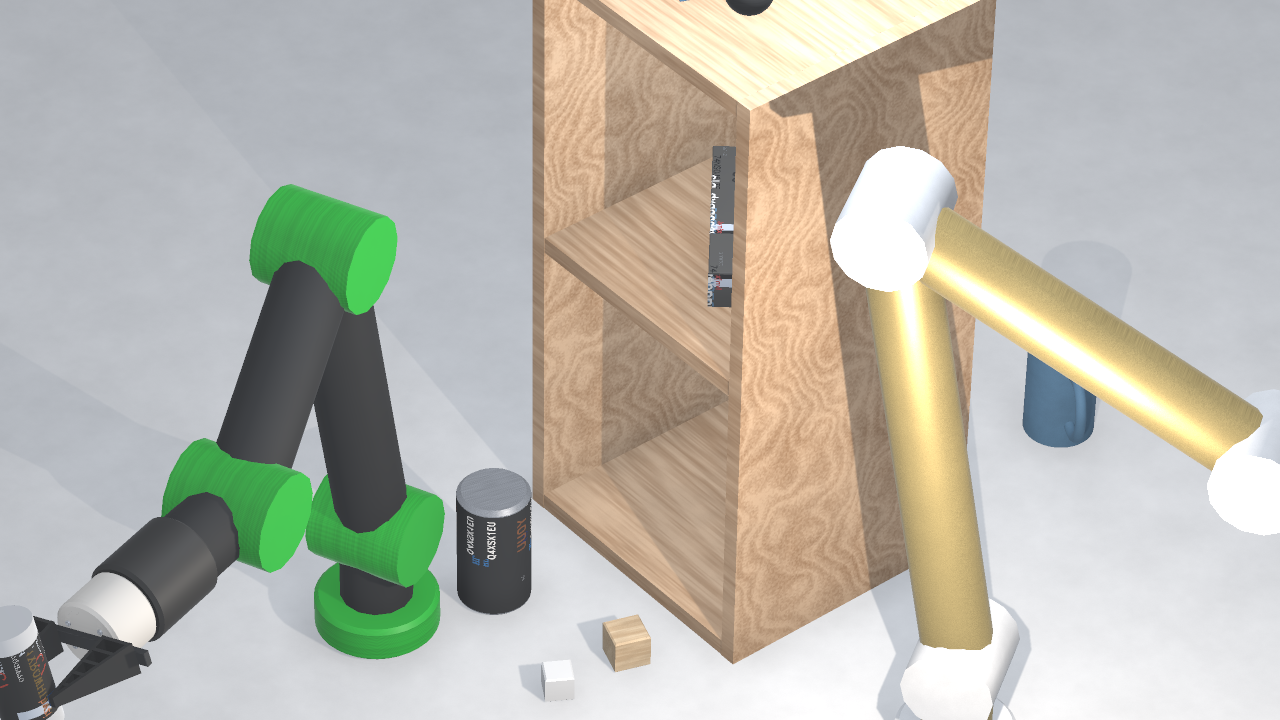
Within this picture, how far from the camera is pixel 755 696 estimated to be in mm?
4768

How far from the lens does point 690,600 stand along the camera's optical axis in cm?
484.1

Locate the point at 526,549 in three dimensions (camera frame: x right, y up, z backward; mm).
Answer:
(-100, -167, -4816)

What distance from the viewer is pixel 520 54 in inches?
216.71

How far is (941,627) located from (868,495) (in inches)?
9.65

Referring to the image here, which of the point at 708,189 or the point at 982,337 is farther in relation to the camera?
the point at 982,337

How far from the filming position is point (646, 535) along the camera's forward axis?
4908 millimetres

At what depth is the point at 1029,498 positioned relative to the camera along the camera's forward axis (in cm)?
497.9

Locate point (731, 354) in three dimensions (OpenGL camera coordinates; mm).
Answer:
(77, 5, -4593)

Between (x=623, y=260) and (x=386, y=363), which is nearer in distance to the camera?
(x=623, y=260)

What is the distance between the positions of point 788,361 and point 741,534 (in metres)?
0.175

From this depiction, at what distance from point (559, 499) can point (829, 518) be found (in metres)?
0.290

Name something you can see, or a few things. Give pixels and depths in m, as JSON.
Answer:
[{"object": "can", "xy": [493, 541], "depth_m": 4.787}]

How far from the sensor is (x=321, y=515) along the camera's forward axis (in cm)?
474.2

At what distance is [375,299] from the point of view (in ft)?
14.786

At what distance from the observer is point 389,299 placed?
17.041ft

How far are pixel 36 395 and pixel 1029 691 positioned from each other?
98.4cm

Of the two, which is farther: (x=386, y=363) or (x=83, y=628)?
(x=386, y=363)
